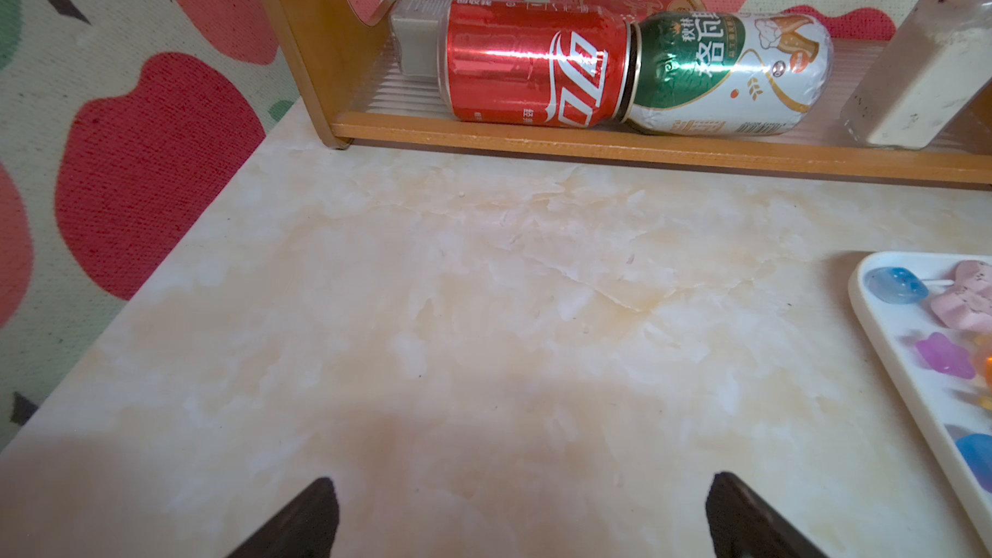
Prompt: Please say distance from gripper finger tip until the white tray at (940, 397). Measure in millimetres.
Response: 206 millimetres

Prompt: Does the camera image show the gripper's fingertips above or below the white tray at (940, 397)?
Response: Below

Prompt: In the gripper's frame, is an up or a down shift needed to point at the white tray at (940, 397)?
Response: Down

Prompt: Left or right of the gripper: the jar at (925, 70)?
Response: Right

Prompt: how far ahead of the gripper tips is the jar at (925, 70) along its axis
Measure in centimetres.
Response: 17.8 centimetres

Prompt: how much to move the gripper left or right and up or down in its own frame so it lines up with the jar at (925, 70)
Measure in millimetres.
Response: Right: 236 millimetres / up: 96 millimetres

